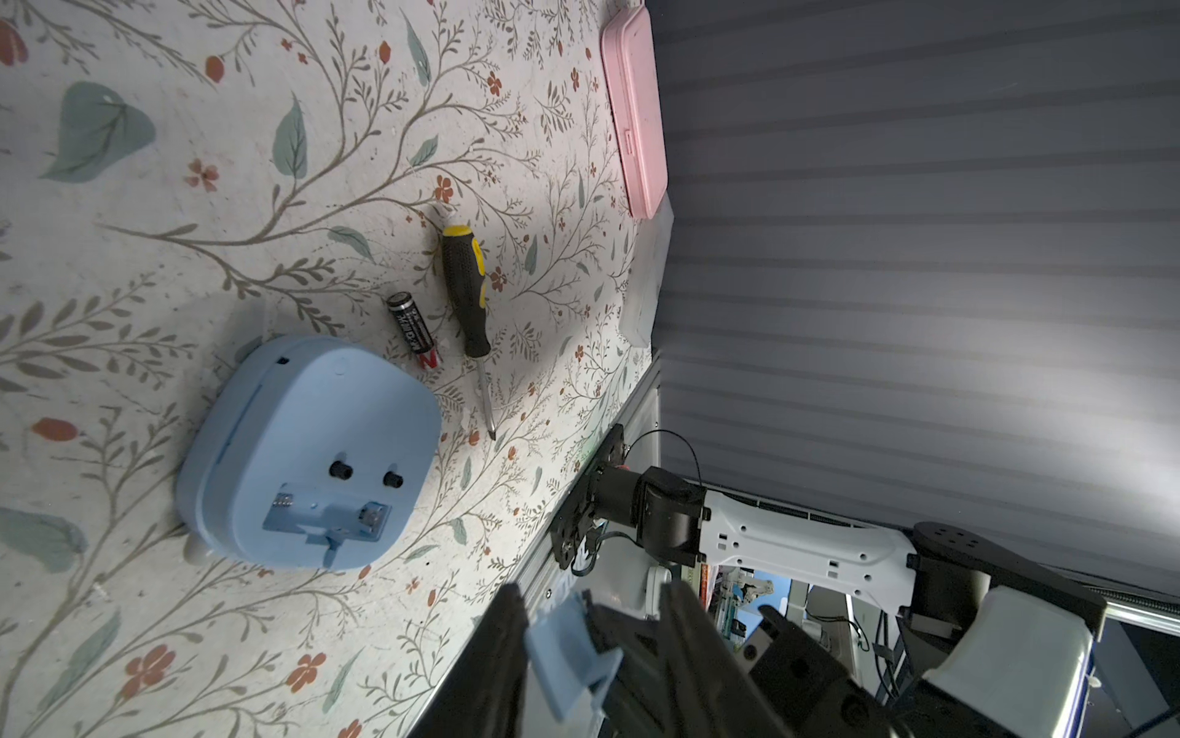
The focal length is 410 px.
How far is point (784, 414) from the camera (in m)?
0.713
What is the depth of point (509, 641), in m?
0.076
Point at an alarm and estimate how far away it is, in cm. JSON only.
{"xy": [306, 448], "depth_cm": 16.2}
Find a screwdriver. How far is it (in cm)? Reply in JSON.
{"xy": [469, 306], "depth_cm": 26.6}
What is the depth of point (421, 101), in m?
0.236
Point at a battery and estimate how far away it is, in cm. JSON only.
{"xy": [413, 330], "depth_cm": 23.7}
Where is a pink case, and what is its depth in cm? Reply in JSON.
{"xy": [633, 107], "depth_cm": 44.7}
